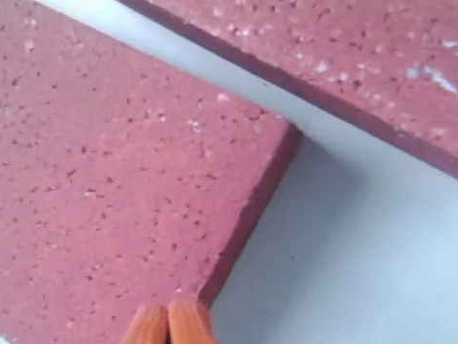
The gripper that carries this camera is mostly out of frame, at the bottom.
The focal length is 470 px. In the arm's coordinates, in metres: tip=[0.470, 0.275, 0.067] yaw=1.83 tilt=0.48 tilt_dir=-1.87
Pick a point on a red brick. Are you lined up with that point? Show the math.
Red brick: at (69, 182)
Where the gripper would land: (248, 269)
Error right in the picture ≈ -0.051 m
Error up in the picture ≈ 0.036 m
Picture right, in the arm's axes = (cos(yaw), sin(yaw)) = (cos(1.83), sin(1.83)) = (-0.256, 0.967)
Picture up, in the arm's axes = (-sin(yaw), cos(yaw)) = (-0.967, -0.256)
Move = error right × picture right + error up × picture up = -0.051 × (-0.256, 0.967) + 0.036 × (-0.967, -0.256) = (-0.022, -0.059) m
Target = tip + move = (0.470, 0.275) + (-0.022, -0.059) = (0.448, 0.216) m
Distance to move = √((-0.022)² + (-0.059)²) = 0.063 m
Lined up (within 0.02 m)? 0.063 ≥ 0.02, so no
